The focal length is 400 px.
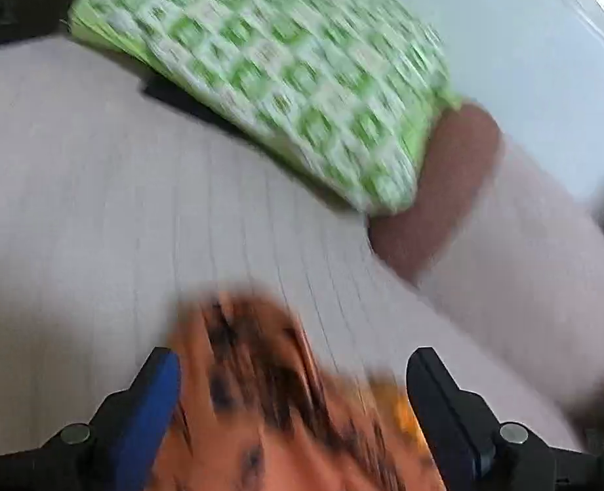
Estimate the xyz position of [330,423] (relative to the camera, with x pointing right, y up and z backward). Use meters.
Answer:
(0.021, -0.125, -0.266)

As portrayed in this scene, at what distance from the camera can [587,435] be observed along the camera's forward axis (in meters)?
0.507

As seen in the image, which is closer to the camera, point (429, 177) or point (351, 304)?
point (351, 304)

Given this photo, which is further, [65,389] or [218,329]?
[218,329]

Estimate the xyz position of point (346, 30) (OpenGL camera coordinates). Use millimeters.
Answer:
(60, 282, -478)

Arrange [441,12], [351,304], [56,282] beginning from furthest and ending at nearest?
[441,12] → [351,304] → [56,282]

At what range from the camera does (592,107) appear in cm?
62.8

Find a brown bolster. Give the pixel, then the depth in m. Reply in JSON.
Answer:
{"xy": [444, 192], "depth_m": 0.531}

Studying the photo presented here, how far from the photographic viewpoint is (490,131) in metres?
0.592

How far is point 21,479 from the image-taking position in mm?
59

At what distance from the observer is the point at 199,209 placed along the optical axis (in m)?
0.392

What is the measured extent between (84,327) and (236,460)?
0.436 ft

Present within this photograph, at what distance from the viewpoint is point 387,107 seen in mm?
465

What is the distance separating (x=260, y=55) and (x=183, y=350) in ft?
1.189

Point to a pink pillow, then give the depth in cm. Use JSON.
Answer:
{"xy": [542, 270], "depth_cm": 51.6}

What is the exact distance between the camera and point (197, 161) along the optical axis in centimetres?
43.7

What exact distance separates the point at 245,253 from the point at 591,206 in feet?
2.464

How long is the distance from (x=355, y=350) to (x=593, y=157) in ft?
2.230

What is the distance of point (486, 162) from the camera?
1.769 feet
